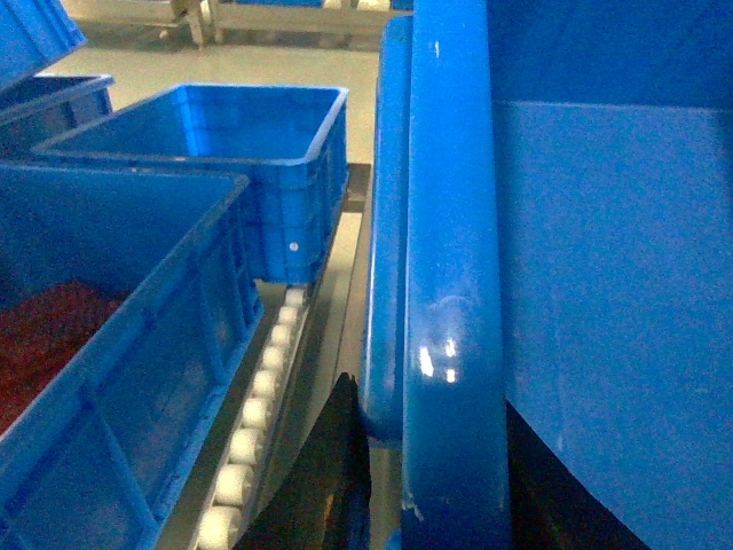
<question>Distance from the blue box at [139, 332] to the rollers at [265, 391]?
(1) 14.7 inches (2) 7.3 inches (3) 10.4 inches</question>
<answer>(2)</answer>
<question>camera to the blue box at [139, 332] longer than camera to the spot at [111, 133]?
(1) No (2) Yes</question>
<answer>(1)</answer>
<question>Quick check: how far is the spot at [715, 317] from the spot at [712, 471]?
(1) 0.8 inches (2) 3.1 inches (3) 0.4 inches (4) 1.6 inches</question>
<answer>(2)</answer>
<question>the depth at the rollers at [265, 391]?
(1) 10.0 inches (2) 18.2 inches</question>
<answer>(2)</answer>
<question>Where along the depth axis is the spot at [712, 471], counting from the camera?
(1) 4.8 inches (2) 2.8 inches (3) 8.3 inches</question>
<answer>(3)</answer>
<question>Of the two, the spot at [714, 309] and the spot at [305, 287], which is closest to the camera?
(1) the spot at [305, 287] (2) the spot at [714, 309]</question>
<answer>(2)</answer>
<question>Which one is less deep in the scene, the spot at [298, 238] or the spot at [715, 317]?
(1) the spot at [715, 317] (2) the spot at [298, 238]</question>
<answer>(1)</answer>
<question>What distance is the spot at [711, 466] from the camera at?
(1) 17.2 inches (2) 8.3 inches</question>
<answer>(2)</answer>
